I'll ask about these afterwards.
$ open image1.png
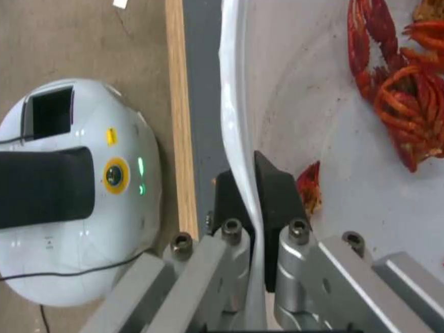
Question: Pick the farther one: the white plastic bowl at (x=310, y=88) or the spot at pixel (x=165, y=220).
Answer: spot at pixel (x=165, y=220)

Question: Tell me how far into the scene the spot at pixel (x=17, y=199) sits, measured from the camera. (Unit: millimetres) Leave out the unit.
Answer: 648

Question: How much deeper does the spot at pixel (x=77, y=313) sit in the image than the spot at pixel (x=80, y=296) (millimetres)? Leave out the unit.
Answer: 242

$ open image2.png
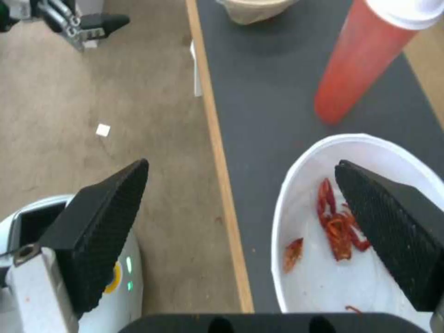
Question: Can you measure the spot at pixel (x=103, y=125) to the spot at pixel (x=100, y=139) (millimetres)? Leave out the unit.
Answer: 65

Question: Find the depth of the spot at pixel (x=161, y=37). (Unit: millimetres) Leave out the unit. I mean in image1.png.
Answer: 1034

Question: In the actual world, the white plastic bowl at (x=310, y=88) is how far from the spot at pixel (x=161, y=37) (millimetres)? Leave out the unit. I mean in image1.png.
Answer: 985

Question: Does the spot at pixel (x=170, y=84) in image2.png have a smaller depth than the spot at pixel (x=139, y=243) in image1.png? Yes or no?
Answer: No

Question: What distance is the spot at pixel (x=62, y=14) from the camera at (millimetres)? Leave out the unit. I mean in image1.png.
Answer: 1127

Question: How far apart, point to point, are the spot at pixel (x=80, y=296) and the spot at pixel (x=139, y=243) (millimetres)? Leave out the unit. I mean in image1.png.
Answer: 218

